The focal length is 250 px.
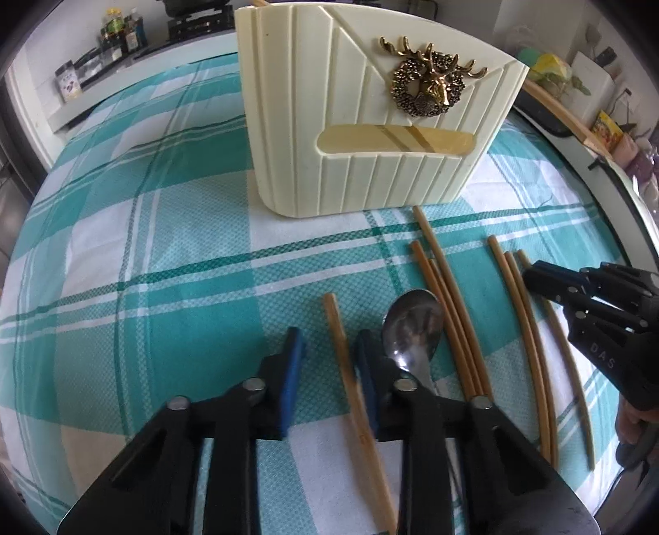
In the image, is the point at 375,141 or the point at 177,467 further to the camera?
the point at 375,141

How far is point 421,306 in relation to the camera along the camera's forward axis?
4.45 inches

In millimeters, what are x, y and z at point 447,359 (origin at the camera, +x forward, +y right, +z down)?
(122, 66, 47)

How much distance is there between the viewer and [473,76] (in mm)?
78

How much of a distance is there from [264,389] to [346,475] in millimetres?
67

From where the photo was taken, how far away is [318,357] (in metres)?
0.12

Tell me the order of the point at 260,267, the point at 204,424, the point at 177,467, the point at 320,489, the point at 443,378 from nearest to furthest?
1. the point at 177,467
2. the point at 204,424
3. the point at 320,489
4. the point at 443,378
5. the point at 260,267

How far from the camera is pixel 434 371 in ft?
0.39

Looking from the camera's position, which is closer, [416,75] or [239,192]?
[416,75]

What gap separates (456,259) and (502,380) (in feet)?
0.28

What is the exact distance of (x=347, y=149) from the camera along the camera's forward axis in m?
0.12

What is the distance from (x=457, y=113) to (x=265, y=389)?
0.15 meters

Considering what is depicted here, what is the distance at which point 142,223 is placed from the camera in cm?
14.9

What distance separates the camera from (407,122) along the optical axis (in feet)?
0.34

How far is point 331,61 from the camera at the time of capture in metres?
0.07

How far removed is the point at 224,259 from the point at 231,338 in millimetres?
47

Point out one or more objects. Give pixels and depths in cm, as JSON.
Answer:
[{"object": "metal spoon", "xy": [412, 324], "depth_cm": 11.1}, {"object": "cream ribbed utensil holder", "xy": [354, 123], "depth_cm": 10.1}]

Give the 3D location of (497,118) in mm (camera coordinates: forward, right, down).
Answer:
(103, 99, -89)
